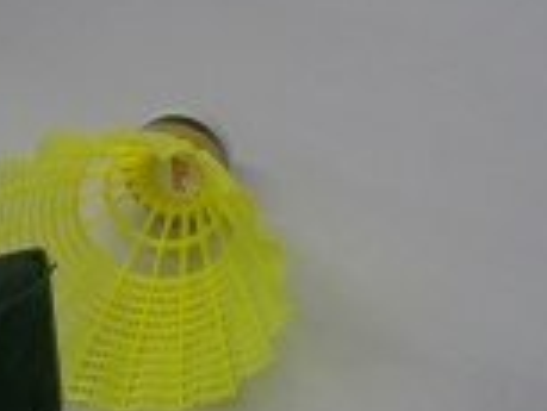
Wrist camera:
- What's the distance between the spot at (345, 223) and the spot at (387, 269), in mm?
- 20 mm
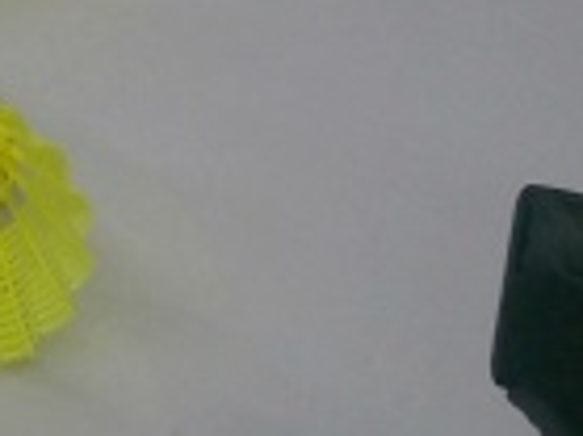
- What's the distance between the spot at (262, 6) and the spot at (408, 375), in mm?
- 165 mm
